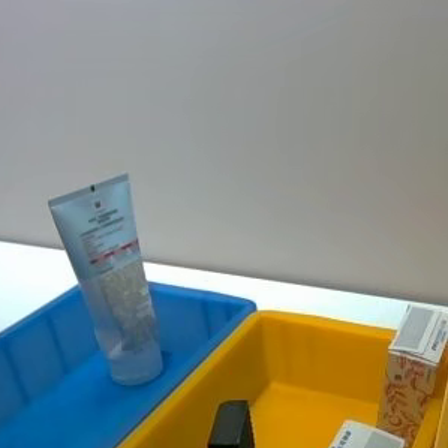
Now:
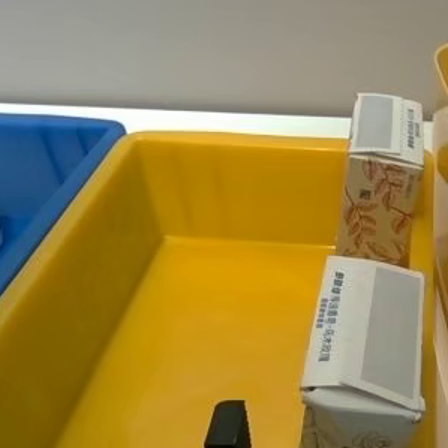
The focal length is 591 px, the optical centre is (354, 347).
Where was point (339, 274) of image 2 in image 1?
[348, 433]
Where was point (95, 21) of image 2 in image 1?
[258, 222]
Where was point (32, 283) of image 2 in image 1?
[172, 407]
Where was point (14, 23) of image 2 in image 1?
[206, 219]
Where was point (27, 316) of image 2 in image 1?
[164, 427]
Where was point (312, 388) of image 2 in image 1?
out of view
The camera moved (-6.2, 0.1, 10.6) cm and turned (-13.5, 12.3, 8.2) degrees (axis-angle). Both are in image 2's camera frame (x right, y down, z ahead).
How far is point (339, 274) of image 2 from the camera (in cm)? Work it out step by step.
Same point in image 1: (348, 433)
Lens distortion: small
Corrected for the turn = (348, 433) rotated by (13.5, -12.3, -8.2) degrees = (222, 303)
Parallax in x = 222 - 339 = -117 px
Pixels from centre = 222 - 354 = -132 px
Depth = (focal length * move right - pixels from centre * move ahead) / parallax = (591 * (-6.2) - (-132) * 10.6) / (-117) = (-3664.2 - (-1399.2)) / (-117) = -2265 / (-117) = 19.4 cm
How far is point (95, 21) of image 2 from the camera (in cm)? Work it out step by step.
Same point in image 1: (258, 222)
Lens distortion: too large to triangulate
Depth by eye ≈ 45.7 cm
